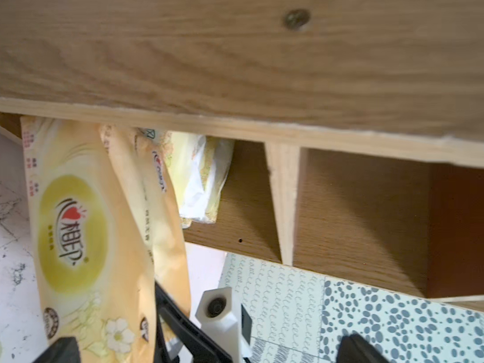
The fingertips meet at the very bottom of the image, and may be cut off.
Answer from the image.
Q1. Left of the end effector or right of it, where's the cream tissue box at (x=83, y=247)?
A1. left

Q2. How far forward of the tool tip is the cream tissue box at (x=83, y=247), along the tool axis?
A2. 3.9 centimetres

